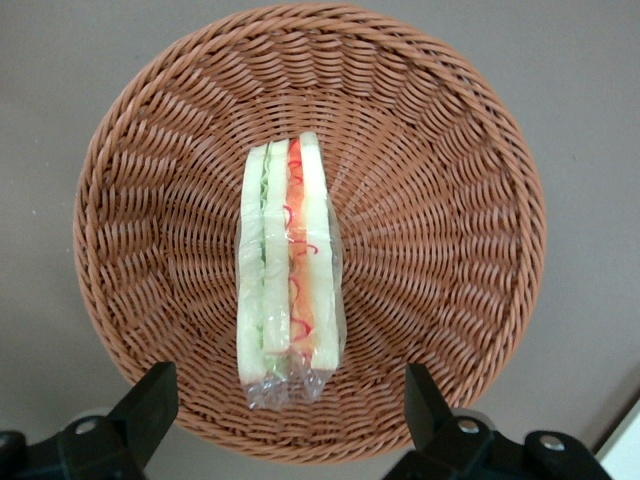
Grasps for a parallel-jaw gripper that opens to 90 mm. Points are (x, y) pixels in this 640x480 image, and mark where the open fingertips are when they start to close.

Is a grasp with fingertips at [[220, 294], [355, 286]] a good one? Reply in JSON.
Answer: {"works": true}

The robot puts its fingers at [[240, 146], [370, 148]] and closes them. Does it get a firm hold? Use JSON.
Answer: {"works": false, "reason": "slips"}

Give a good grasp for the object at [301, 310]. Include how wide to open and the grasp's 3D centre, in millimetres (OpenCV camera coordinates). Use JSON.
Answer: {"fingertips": [[218, 269], [354, 244]], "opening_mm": 74, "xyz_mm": [-20, 6, 206]}

